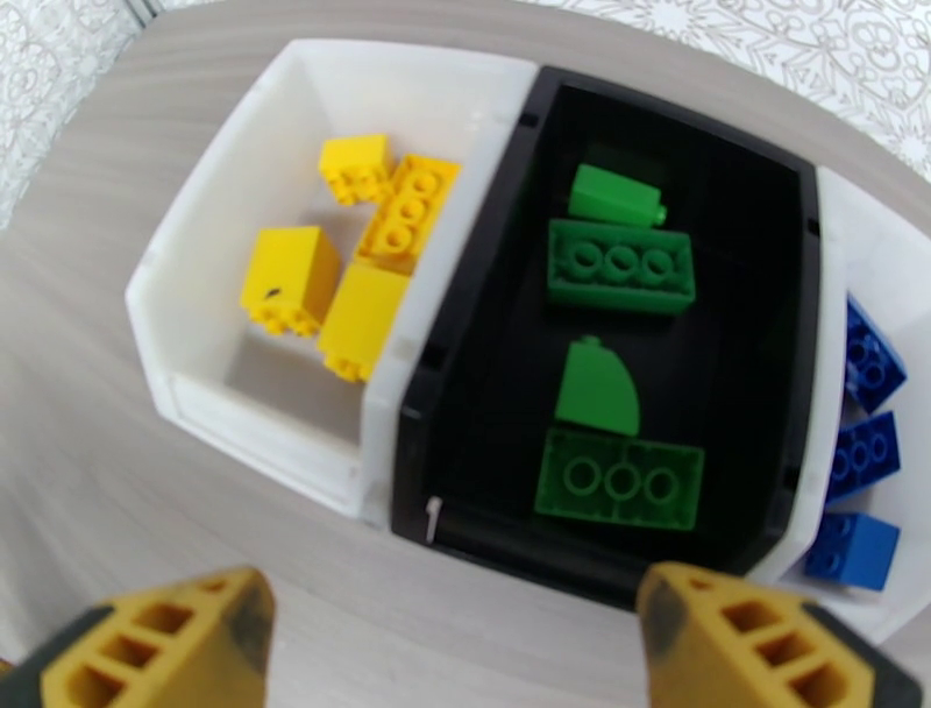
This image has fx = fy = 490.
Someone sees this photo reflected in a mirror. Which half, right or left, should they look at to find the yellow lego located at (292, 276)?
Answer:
Right
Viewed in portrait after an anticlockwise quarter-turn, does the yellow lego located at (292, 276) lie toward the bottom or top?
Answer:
Bottom
